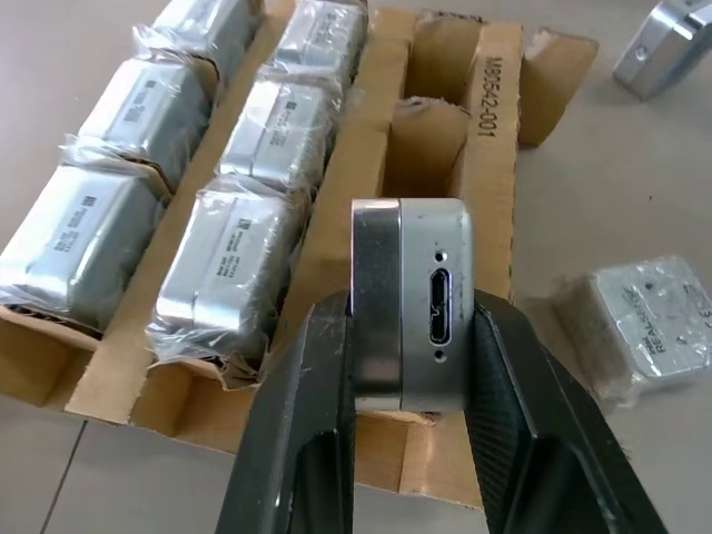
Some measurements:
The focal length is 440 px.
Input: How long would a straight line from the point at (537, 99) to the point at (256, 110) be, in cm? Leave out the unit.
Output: 12
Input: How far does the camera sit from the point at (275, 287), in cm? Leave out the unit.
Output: 12
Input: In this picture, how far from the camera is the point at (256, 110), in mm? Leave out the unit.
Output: 138
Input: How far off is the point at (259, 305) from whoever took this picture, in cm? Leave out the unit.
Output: 11
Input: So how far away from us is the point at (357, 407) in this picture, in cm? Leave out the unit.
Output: 9
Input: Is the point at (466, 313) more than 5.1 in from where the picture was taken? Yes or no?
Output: no
